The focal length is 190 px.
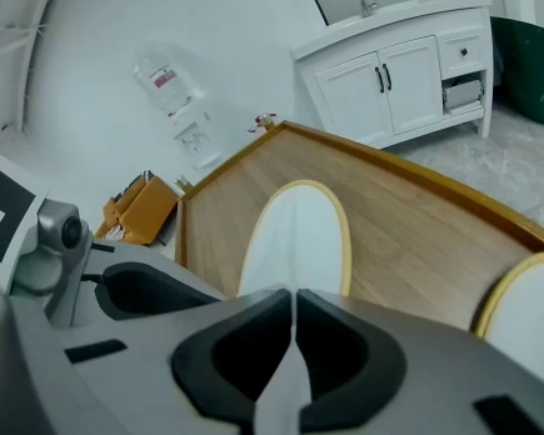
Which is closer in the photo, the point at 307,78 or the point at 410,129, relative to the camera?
the point at 307,78

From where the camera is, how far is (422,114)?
26.80 inches

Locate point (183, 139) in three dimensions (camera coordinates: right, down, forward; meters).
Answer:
(-0.669, -0.563, 1.270)

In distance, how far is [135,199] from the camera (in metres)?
1.78

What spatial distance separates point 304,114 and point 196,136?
80.1 centimetres

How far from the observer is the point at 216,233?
275 millimetres

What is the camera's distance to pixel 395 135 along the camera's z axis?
0.81 meters

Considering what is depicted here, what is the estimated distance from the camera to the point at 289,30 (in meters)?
0.81

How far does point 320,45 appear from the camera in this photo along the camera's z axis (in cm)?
54.2

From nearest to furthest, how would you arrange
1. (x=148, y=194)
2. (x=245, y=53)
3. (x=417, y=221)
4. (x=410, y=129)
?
(x=417, y=221), (x=410, y=129), (x=245, y=53), (x=148, y=194)

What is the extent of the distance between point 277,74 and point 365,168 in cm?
122.8

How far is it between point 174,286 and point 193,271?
0.12 meters

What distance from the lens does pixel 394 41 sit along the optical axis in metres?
0.47

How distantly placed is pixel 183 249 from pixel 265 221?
0.15m

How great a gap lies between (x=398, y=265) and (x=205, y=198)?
0.34 m

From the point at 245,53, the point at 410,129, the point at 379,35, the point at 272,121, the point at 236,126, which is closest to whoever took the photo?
the point at 272,121

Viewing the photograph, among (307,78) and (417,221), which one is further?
(307,78)

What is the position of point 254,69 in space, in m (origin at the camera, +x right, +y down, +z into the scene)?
(-0.140, -0.976, 1.033)

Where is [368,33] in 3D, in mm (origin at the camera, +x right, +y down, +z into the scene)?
(360, -721, 472)

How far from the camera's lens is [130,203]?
1810 millimetres

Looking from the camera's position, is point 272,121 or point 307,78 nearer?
point 272,121

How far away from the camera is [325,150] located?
0.849ft
